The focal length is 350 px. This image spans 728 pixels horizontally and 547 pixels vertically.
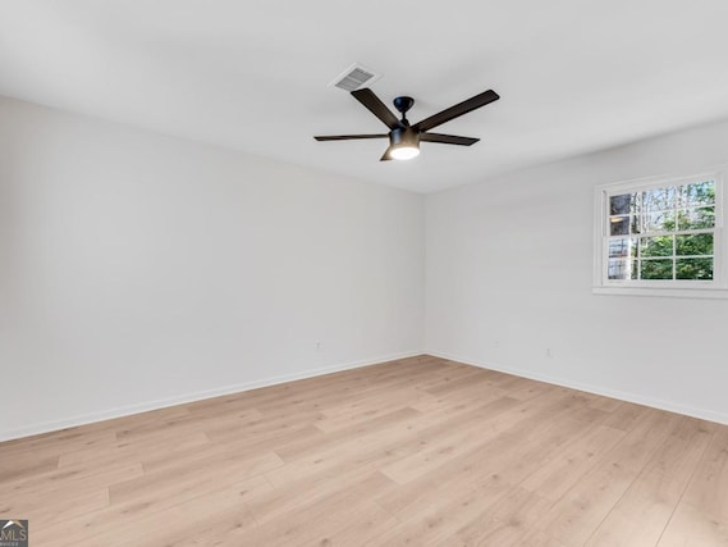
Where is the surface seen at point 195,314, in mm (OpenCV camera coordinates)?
(-1722, 416, 3538)

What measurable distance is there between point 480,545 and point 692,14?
2891 millimetres

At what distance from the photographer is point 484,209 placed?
5060 millimetres

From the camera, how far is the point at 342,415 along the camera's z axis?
3248 millimetres

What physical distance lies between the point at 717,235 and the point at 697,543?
271 cm

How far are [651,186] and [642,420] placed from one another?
7.46ft

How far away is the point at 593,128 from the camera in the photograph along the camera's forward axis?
3.29 m

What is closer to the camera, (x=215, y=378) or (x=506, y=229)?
(x=215, y=378)

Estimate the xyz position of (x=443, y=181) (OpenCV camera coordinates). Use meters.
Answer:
(1.13, -1.32, 5.09)

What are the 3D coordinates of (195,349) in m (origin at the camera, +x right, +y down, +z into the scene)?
(-1.72, 0.77, 3.54)

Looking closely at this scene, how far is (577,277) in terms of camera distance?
13.5 feet

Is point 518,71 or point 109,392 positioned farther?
point 109,392

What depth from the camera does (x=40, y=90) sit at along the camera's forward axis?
2.56 metres

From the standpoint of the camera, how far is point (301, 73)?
7.75 feet

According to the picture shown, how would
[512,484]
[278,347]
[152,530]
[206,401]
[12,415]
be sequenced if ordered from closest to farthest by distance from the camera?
[152,530] < [512,484] < [12,415] < [206,401] < [278,347]

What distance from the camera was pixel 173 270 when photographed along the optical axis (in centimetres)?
341

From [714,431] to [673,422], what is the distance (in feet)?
0.83

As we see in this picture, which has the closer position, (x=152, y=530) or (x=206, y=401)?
(x=152, y=530)

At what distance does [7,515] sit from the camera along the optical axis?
72.1 inches

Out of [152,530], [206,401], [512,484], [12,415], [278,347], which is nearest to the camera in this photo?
[152,530]

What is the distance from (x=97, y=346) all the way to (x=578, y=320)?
4907 millimetres

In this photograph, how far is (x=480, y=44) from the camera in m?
2.09

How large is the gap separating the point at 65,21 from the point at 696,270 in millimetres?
5164
